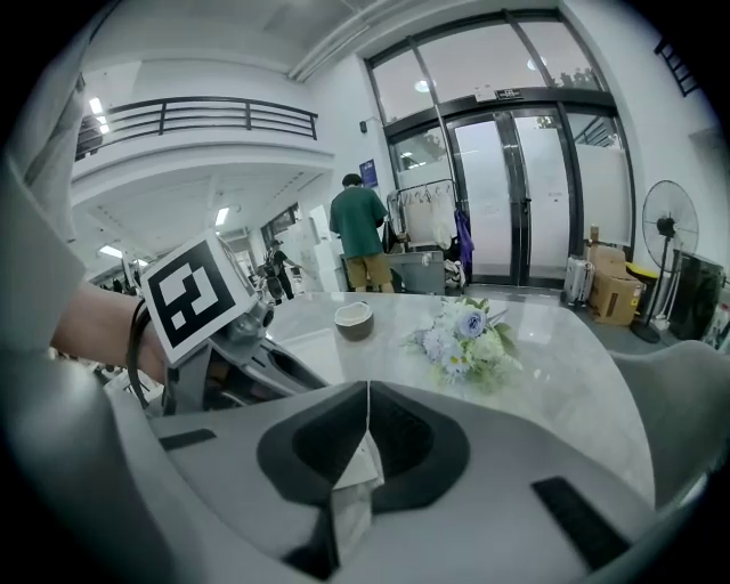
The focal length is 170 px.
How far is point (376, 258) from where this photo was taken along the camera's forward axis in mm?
1453

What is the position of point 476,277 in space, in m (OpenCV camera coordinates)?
(1.639, -0.287, 2.345)

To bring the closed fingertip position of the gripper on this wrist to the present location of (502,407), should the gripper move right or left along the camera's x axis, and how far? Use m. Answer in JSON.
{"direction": "right", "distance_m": 0.199}

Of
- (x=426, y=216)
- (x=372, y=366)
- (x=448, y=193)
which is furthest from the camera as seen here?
(x=426, y=216)

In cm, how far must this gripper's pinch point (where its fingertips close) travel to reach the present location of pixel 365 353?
27.5

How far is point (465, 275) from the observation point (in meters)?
2.235

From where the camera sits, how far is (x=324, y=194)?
3.007 m

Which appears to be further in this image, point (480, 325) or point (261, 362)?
point (480, 325)

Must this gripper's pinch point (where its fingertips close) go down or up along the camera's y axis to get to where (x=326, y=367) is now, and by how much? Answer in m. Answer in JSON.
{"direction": "down", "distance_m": 0.054}

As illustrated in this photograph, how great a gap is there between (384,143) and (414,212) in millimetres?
1249

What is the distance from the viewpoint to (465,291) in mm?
2210

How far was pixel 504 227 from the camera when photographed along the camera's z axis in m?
1.844

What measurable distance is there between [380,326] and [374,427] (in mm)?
377

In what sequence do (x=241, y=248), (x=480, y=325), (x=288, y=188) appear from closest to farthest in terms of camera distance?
(x=480, y=325) < (x=288, y=188) < (x=241, y=248)

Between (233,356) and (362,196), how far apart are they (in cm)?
151.1

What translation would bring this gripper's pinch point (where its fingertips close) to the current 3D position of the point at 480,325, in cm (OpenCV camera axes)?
(16.6, -1.2, 10.8)

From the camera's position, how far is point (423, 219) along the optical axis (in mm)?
2338

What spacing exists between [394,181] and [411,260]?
4.531 feet

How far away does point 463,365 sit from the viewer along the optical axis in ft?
0.678

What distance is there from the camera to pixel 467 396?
0.723 ft

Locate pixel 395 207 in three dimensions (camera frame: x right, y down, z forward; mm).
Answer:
(410, -1337, 2377)

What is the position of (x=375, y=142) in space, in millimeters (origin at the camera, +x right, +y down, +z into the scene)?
(122, -2322, 2069)

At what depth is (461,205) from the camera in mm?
2069

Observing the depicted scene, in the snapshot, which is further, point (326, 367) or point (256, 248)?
point (256, 248)

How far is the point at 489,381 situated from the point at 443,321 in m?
0.133

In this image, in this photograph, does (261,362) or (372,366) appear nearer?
(261,362)

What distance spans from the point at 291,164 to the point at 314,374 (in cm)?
304.9
